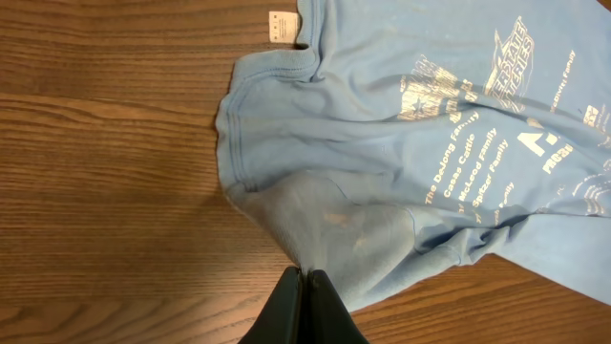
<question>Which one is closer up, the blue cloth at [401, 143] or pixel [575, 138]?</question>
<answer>the blue cloth at [401, 143]</answer>
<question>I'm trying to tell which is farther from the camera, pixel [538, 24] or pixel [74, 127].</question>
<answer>pixel [538, 24]</answer>
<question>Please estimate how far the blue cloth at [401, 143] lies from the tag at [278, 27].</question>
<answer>155 millimetres</answer>
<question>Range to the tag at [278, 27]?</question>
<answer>268 millimetres</answer>
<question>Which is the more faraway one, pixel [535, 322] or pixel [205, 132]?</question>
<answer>pixel [535, 322]</answer>
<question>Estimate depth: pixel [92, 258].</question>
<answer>246 millimetres</answer>
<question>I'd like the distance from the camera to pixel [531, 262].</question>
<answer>351 millimetres</answer>
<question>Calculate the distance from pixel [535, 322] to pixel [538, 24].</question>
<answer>352 millimetres</answer>
